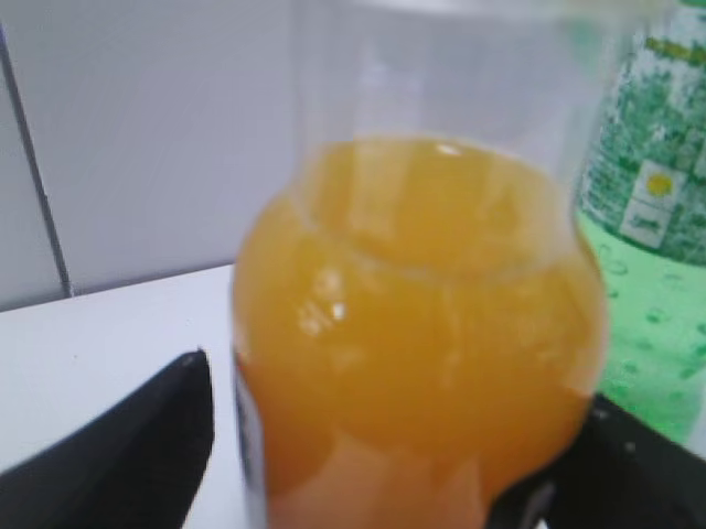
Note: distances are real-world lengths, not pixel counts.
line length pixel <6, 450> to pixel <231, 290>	10.5 cm.
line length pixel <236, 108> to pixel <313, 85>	4.2 cm.
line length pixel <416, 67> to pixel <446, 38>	2.0 cm.
